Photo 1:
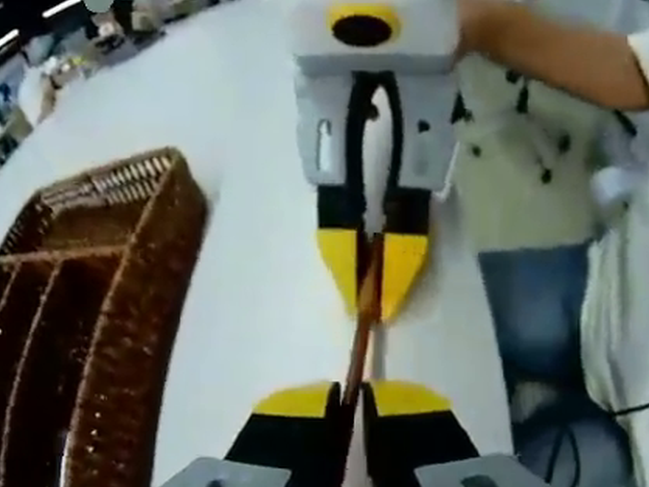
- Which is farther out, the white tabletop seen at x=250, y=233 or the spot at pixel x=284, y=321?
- The white tabletop seen at x=250, y=233, by depth.
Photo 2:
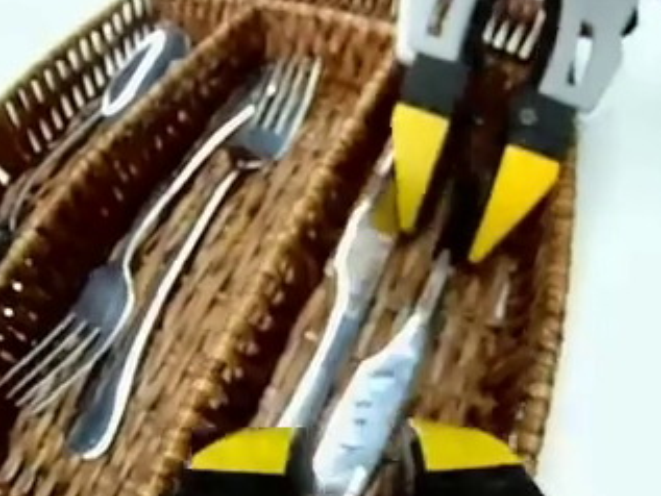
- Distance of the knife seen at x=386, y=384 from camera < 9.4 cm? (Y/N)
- N.
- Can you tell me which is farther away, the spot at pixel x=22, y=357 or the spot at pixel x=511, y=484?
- The farther one is the spot at pixel x=22, y=357.
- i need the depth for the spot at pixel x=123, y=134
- Estimated at 15.7 cm.
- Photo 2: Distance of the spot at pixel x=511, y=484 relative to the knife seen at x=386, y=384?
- They're about 7.9 cm apart.
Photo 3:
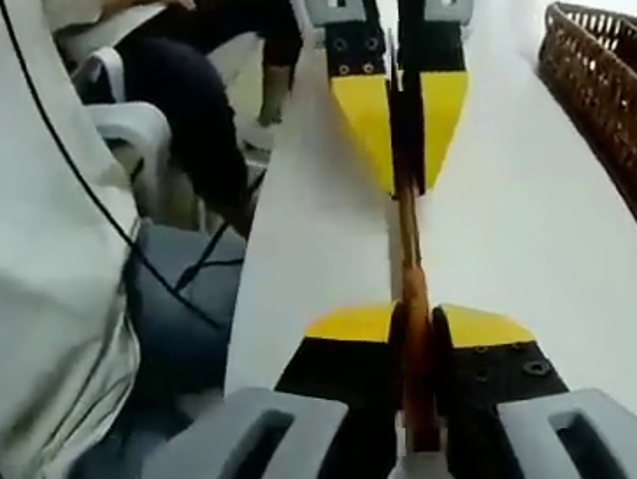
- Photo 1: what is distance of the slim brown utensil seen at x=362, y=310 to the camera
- The depth is 15.6 cm.
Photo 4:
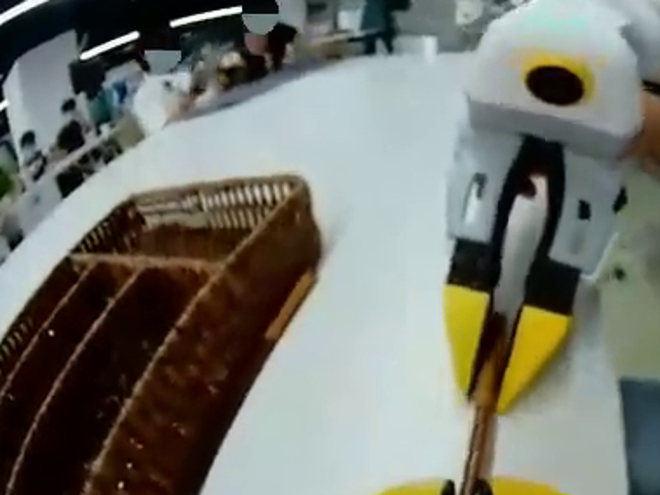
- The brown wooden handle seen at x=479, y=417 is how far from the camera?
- That's 13.1 cm.
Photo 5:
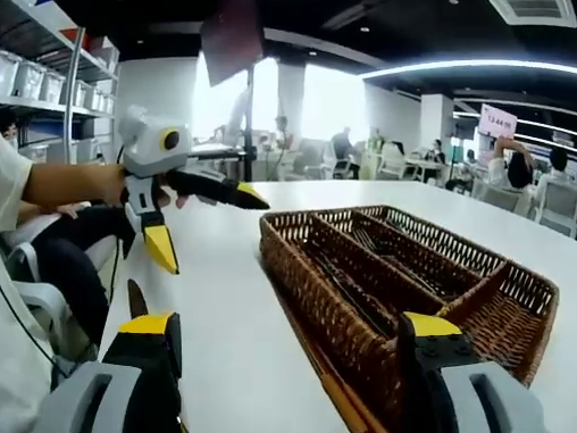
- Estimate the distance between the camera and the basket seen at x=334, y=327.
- Its depth is about 16.6 cm.
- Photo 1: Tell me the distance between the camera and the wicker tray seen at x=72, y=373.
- About 17.2 cm from the camera.
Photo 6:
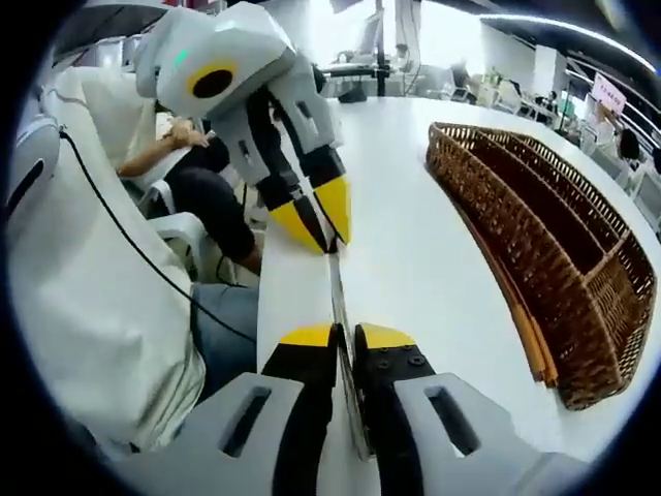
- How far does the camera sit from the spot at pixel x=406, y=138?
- I'd say 33.4 cm.
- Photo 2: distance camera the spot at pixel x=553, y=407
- About 15.2 cm.
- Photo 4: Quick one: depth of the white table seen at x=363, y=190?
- That's 33.7 cm.
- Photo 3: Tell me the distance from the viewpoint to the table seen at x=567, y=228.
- Approximately 13.8 cm.
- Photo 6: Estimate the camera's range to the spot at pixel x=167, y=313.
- 21.6 cm or so.
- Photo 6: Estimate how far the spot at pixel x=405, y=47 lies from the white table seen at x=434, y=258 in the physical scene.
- Just about 388.1 cm.
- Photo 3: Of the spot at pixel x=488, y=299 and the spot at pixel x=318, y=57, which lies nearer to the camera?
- Closer: the spot at pixel x=488, y=299
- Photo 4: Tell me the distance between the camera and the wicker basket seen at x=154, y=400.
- Approximately 13.7 cm.
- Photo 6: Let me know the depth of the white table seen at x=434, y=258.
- Somewhere near 15.5 cm.
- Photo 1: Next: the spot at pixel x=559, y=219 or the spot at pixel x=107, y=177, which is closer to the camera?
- The spot at pixel x=107, y=177 is closer.
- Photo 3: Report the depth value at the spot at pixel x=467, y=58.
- Estimated at 28.3 cm.
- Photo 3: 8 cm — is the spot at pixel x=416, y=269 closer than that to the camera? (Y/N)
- N.
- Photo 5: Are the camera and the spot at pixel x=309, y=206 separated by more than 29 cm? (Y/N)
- Y.
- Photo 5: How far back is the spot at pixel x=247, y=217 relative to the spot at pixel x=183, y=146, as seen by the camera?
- About 21.0 cm.
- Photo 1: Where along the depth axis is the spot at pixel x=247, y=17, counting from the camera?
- Approximately 81.3 cm.
